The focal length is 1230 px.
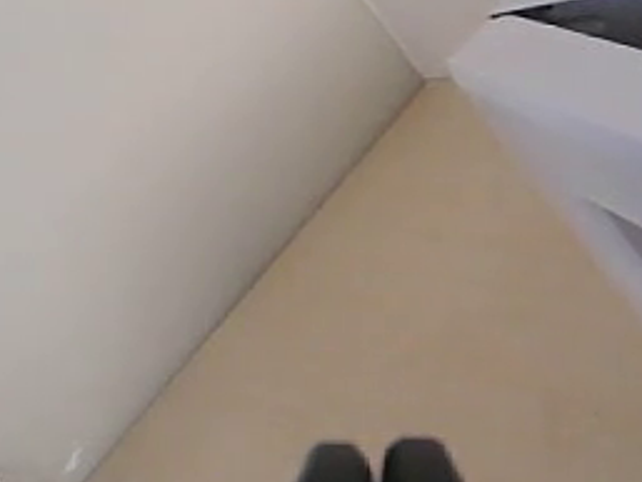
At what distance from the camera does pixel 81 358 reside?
1073 millimetres

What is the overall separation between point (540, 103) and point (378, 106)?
812 mm

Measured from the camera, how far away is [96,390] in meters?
1.080

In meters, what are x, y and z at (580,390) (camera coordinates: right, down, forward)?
(0.151, 0.087, 0.710)

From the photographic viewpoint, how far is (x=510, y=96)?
399mm

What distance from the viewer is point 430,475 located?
10.9cm

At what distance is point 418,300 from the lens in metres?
0.919

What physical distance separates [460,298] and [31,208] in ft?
1.258

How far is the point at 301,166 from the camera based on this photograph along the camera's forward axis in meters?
1.153

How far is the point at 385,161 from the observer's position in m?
1.167

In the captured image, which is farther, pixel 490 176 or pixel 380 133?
pixel 380 133

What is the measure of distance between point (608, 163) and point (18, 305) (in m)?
0.766

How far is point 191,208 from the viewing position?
1.107 metres

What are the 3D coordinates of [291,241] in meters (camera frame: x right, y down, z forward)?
(-0.028, 0.000, 1.163)

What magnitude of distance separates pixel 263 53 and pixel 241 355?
0.278m

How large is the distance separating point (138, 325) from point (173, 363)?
0.048 m

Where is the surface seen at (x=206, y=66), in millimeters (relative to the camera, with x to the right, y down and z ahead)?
(-102, -156, 1098)

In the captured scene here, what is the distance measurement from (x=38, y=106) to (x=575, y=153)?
2.385 feet

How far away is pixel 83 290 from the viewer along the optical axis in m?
1.069
